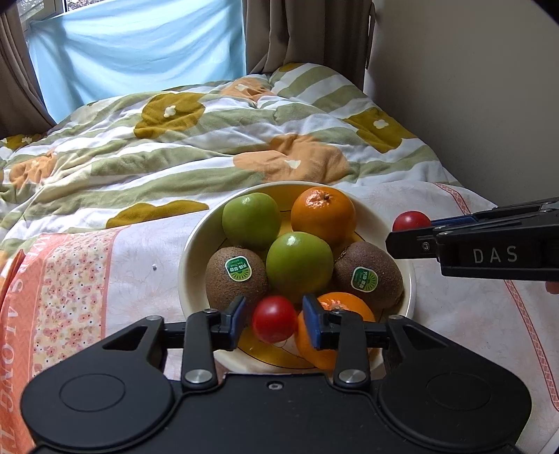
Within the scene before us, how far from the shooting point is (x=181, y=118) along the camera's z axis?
0.717 metres

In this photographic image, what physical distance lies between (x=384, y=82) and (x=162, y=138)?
40.91 inches

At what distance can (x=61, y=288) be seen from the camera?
0.723ft

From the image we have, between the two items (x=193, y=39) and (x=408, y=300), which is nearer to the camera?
(x=408, y=300)

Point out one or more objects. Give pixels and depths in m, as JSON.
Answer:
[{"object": "wall", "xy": [472, 87], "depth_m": 0.570}, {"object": "small red fruit", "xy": [274, 323], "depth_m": 0.151}, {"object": "cream bowl", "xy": [190, 251], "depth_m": 0.216}]

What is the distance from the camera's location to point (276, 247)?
19.8 centimetres

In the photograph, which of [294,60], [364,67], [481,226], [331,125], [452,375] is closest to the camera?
[452,375]

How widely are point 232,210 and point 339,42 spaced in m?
1.268

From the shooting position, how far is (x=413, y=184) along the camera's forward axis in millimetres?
334

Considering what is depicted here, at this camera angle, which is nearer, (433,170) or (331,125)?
(433,170)

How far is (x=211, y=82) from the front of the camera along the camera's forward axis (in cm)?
103.0

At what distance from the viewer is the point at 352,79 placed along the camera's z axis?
1.144 m

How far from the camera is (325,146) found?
2.128 feet

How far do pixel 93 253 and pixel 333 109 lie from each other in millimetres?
899

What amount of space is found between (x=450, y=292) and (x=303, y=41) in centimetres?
112.5

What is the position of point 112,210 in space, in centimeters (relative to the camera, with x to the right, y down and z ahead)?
(-40.5, -7.9, 55.6)

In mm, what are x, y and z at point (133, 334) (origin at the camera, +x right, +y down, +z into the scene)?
(-54, 35, 84)

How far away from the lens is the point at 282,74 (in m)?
0.960
